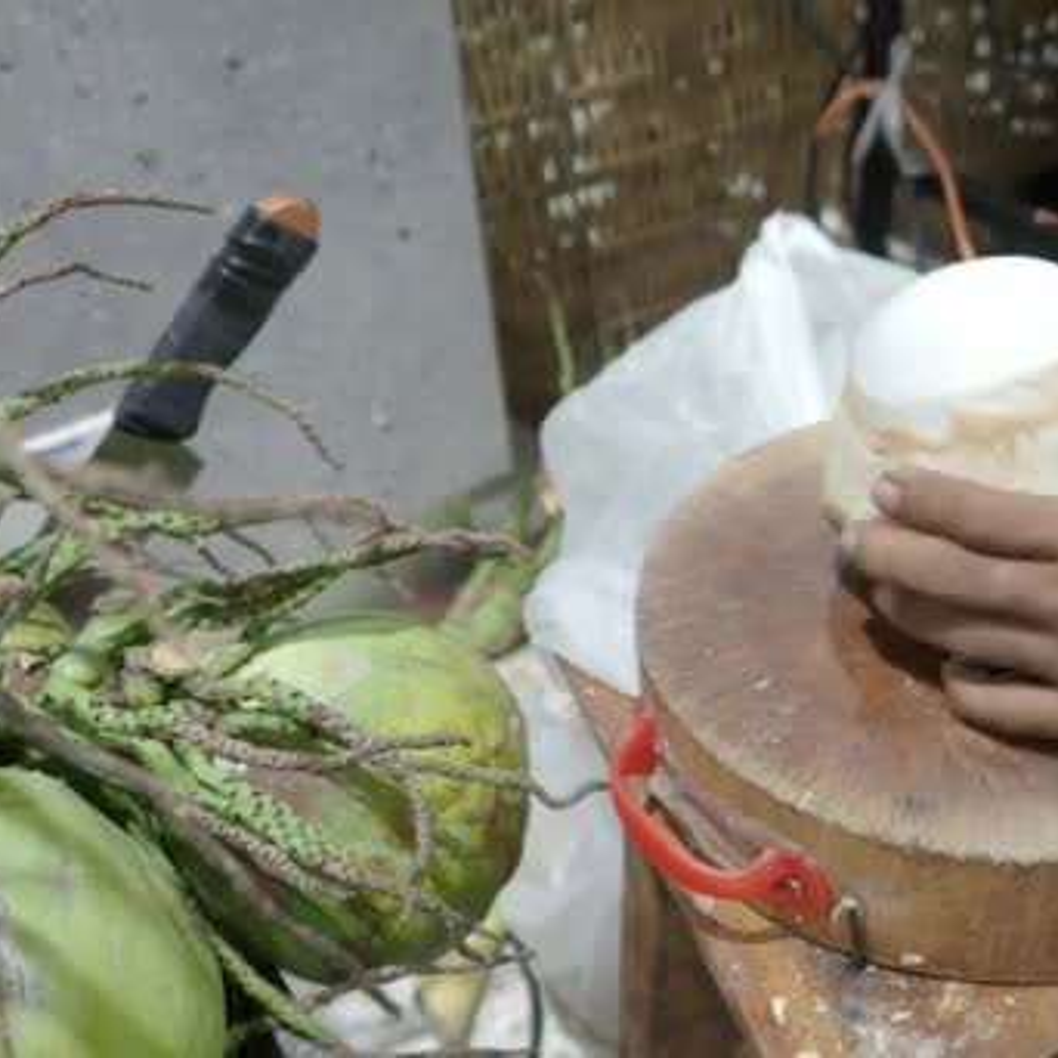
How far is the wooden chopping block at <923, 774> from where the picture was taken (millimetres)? 1018
